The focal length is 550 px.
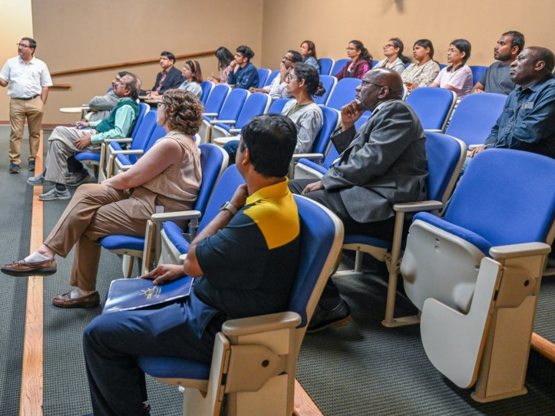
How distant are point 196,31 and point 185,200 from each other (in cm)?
697

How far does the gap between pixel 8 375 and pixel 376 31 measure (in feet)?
17.6

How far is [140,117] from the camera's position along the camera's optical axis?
4.04 m

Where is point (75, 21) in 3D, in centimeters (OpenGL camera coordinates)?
(-298, 275, -811)

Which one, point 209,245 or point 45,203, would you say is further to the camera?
point 45,203

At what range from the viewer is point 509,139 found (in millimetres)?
2761

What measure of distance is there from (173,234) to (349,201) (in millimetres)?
799

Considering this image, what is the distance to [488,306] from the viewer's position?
5.52 feet

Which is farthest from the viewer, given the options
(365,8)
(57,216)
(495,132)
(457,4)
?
(365,8)

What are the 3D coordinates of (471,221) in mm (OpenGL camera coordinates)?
(717, -50, -2066)

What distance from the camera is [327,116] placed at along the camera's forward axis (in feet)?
10.8

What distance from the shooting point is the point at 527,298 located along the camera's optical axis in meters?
1.76

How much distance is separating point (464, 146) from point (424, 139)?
0.18 meters

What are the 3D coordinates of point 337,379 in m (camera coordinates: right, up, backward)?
(0.21, -0.60, -1.93)

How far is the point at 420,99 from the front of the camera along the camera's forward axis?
3.68 metres

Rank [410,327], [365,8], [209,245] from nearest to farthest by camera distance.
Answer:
[209,245]
[410,327]
[365,8]

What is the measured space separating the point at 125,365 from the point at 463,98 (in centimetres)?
274

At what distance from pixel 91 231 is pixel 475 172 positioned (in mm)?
1555

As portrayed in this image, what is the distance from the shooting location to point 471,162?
2109 millimetres

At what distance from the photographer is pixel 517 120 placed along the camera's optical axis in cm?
279

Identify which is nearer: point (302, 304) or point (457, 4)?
point (302, 304)

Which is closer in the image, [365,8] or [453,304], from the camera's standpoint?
[453,304]

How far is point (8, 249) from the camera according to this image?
3235 mm
